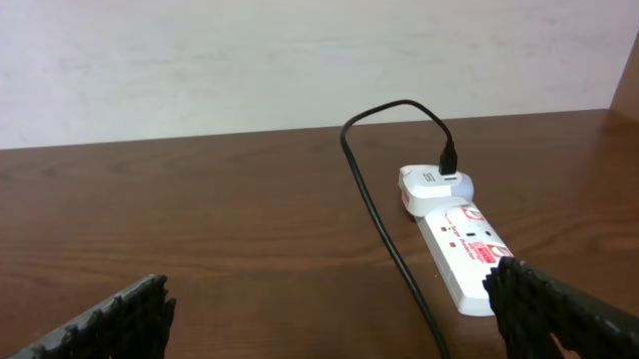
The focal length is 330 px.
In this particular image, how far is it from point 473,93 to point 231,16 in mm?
441

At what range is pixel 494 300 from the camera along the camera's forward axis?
0.084m

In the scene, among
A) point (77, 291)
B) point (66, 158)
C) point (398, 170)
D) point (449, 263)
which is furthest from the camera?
point (66, 158)

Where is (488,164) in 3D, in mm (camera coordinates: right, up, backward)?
(243, 21, -472)

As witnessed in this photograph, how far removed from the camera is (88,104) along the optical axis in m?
0.585

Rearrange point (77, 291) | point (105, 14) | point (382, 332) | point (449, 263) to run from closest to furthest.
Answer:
point (382, 332)
point (449, 263)
point (77, 291)
point (105, 14)

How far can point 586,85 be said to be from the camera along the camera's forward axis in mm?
593

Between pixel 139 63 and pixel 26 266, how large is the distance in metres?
0.358

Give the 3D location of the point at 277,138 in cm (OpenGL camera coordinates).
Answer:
(-7.6, 7.3, -58.4)

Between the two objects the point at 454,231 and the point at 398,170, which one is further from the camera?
the point at 398,170

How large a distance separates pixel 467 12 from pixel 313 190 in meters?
0.386

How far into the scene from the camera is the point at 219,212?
1.335ft

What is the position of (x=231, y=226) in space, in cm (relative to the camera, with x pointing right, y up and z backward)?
(-10.3, -5.5, -38.2)

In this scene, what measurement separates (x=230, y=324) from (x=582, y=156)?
0.526m

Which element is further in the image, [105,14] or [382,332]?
[105,14]

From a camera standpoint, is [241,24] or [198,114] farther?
[198,114]

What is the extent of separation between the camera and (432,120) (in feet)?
2.028

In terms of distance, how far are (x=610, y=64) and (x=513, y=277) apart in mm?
712

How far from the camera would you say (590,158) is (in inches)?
18.51

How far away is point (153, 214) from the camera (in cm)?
41.0

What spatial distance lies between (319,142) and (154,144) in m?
0.302

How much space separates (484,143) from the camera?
20.74 inches

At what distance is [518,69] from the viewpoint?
0.575m
